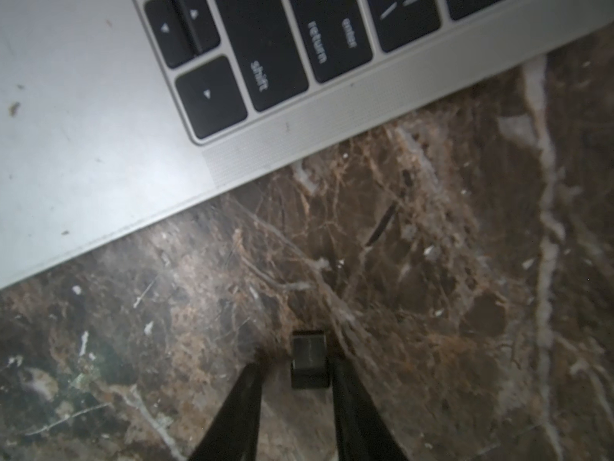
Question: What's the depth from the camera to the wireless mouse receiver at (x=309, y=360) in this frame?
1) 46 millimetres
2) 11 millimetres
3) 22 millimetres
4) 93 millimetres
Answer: 4

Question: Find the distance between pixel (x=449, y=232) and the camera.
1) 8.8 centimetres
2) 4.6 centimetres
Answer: 1

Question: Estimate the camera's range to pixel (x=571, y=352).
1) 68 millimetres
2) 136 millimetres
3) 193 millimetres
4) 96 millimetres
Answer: 4

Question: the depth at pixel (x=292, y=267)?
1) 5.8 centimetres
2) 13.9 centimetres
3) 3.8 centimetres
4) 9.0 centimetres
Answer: 4

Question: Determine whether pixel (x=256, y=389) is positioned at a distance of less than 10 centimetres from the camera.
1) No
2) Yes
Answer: 2

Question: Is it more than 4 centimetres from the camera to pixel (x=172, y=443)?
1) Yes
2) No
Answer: 1

